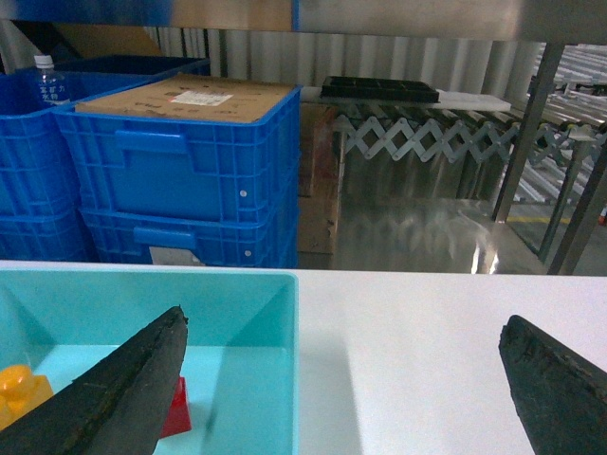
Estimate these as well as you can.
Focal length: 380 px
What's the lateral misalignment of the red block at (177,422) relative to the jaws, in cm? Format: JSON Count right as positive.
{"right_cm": -12.6}
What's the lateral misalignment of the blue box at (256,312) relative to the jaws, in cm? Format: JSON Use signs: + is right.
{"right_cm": -6.9}
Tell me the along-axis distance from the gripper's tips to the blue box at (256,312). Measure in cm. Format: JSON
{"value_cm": 23.7}
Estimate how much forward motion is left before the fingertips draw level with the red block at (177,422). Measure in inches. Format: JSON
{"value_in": 5.0}
